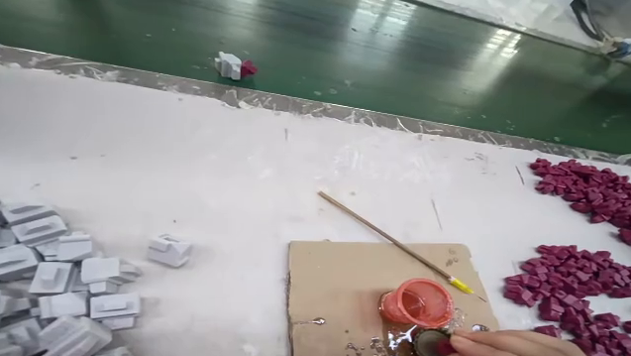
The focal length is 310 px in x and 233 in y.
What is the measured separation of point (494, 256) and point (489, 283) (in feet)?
0.116

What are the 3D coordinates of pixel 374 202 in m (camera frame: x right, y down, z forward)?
(0.050, 0.028, 0.264)

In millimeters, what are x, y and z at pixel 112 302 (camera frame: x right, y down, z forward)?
(-102, 80, 138)

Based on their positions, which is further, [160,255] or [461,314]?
[461,314]

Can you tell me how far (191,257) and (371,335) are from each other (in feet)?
0.432

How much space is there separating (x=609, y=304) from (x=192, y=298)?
35.4 cm

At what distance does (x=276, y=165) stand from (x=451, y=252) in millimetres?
170

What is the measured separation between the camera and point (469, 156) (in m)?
0.345

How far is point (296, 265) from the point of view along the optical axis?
7.69 inches

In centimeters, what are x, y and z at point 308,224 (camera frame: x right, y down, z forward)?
(-0.6, 4.6, 22.9)

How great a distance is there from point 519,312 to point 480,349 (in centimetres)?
10.7

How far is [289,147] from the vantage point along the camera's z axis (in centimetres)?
28.6

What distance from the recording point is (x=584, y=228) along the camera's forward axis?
0.311 m

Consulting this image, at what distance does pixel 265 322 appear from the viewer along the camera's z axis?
0.535ft

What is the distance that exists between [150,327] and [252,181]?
0.148 m

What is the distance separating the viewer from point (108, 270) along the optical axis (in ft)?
0.494

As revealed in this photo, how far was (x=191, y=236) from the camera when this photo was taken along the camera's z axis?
197 mm

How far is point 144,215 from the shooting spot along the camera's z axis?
7.92 inches

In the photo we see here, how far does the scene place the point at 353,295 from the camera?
0.612ft
